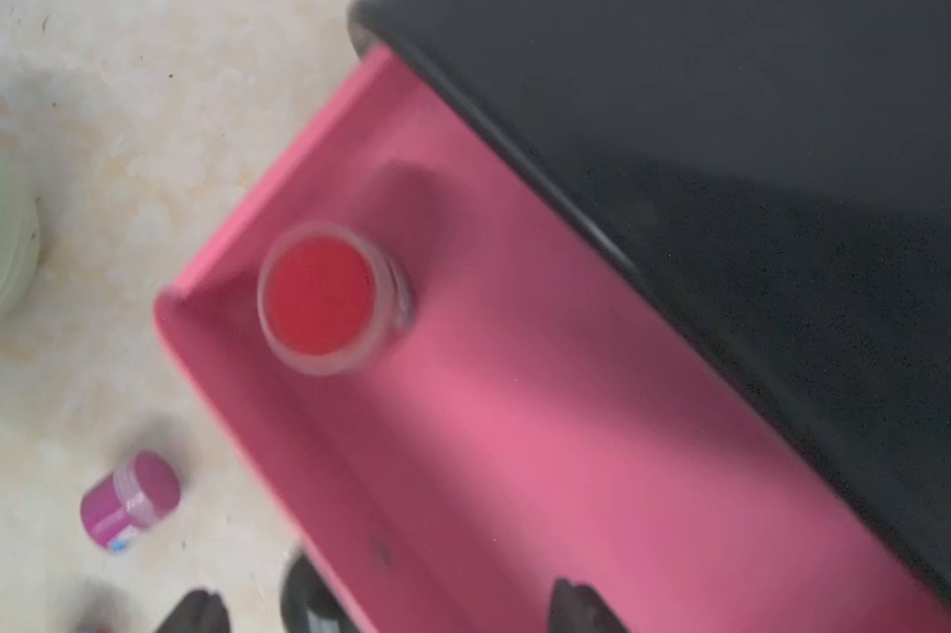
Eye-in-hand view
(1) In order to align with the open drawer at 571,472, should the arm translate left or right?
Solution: right
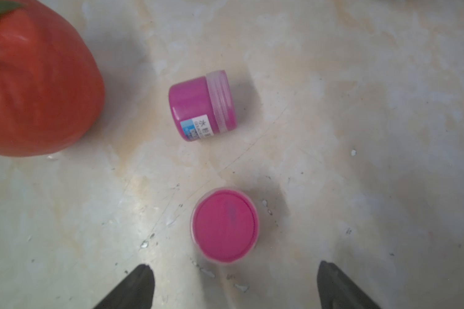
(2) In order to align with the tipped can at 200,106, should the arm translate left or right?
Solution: left
